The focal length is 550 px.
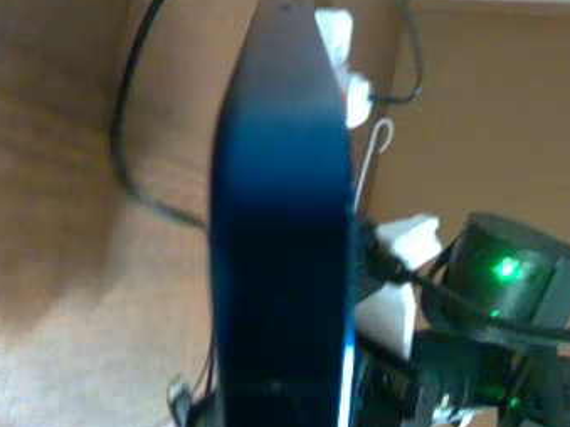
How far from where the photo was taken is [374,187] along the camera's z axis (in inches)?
38.25

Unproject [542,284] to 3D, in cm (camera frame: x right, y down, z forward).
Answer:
(13.9, 3.9, 29.1)

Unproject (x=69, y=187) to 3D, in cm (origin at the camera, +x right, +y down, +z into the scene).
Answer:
(-10.1, -1.2, 25.8)

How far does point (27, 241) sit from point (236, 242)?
0.22 m

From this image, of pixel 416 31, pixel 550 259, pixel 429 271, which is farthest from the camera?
pixel 416 31

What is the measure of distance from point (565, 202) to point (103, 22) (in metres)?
0.80

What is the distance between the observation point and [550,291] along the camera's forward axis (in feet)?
0.96

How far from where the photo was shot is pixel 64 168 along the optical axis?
0.827ft

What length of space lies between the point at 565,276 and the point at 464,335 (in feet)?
0.20

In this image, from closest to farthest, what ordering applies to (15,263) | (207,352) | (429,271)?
(15,263), (429,271), (207,352)

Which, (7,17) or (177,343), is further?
(177,343)

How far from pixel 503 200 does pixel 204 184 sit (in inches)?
25.88

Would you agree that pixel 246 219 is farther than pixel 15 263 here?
No

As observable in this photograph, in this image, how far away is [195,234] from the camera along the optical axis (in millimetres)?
383

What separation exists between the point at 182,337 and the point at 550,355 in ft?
0.80

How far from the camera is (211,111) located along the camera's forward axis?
374mm

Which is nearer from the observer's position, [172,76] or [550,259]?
[550,259]

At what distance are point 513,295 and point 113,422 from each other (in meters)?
0.24

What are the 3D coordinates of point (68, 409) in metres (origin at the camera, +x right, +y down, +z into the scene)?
(-0.115, 0.104, 0.283)

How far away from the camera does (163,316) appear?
362 millimetres

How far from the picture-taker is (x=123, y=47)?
0.912 ft

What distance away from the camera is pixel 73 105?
251mm

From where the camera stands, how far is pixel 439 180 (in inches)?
36.73
